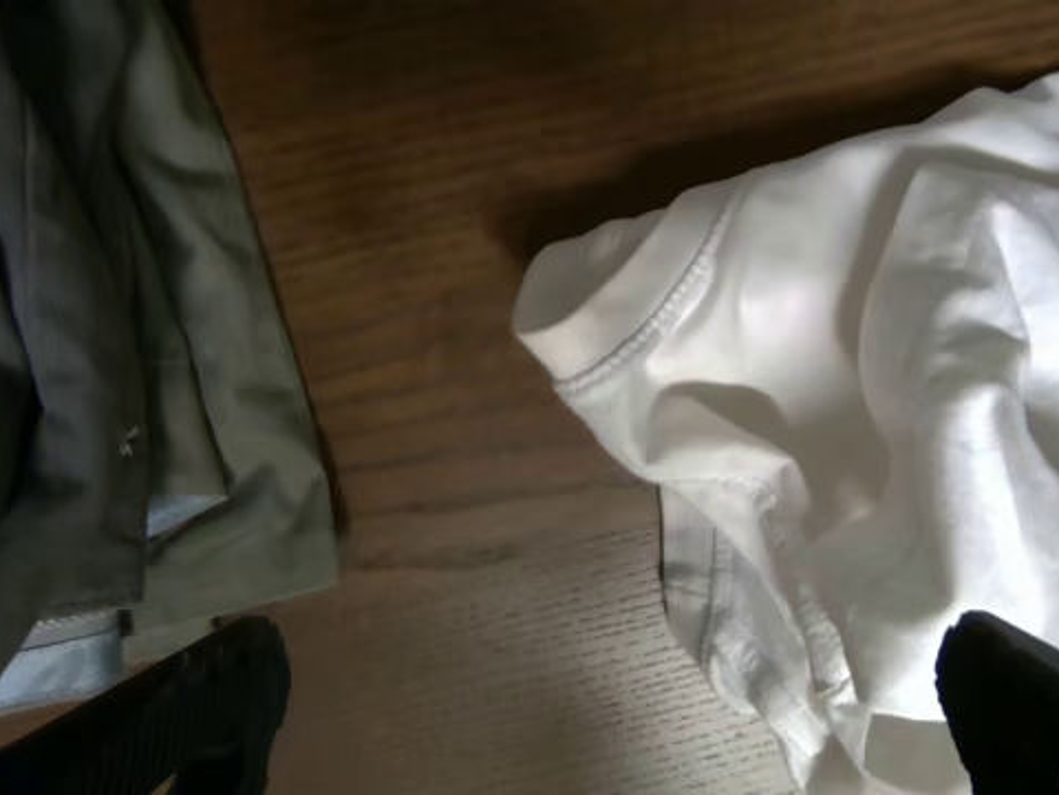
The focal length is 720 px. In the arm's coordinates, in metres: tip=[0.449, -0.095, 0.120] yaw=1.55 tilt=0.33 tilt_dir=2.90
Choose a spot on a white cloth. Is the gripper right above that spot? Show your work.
White cloth: pixel (936, 352)
Where the gripper would land: (582, 451)
Gap right in the picture ~ 0.081 m
Gap up in the picture ~ 0.036 m
Picture right, in the arm's axes = (cos(yaw), sin(yaw)) = (cos(1.55), sin(1.55)) = (0.021, 1.000)
Picture up, in the arm's axes = (-sin(yaw), cos(yaw)) = (-1.000, 0.021)
Move = gap right * picture right + gap up * picture up = 0.081 * (0.021, 1.000) + 0.036 * (-1.000, 0.021) = (-0.034, 0.082) m
New position = tip + move = (0.449, -0.095) + (-0.034, 0.082) = (0.415, -0.013) m
Length of the move = sqrt((-0.034)**2 + 0.082**2) = 0.089 m
Lined up (within 0.02 m)? 0.089 >= 0.02, so no
